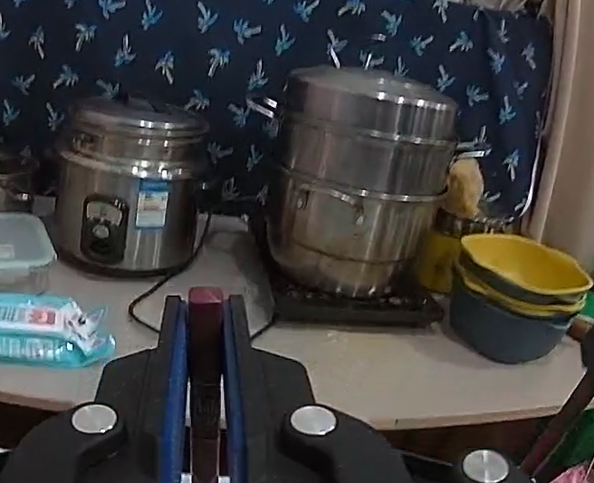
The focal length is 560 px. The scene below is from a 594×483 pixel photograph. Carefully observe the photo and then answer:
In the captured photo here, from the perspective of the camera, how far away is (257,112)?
1083 mm

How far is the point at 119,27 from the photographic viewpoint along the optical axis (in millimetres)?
958

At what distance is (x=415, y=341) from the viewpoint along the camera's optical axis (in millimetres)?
856

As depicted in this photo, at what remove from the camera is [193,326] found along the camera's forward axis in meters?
0.117

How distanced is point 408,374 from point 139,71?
728mm

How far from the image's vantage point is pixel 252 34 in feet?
3.320

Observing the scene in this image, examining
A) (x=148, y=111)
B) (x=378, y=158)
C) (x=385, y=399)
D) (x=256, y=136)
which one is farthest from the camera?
(x=256, y=136)

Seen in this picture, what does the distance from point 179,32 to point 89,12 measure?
0.594ft

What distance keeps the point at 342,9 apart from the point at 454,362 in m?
0.687

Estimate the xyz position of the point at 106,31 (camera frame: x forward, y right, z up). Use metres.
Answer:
(0.957, -0.357, 0.397)

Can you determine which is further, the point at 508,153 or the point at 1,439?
the point at 508,153

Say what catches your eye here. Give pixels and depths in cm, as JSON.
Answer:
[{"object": "stacked steel steamer", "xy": [361, 174], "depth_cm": 77.3}, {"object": "rice cooker", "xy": [131, 184], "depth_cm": 79.1}, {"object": "wipes pack", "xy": [26, 323], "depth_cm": 60.2}, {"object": "counter", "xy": [367, 375], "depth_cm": 74.4}]

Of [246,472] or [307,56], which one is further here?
[307,56]

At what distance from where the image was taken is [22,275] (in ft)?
2.246

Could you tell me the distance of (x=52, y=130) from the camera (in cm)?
102.3

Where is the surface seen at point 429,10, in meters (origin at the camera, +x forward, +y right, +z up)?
(1.070, 0.291, 0.467)

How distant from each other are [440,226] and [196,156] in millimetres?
467

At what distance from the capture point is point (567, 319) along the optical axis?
31.15 inches
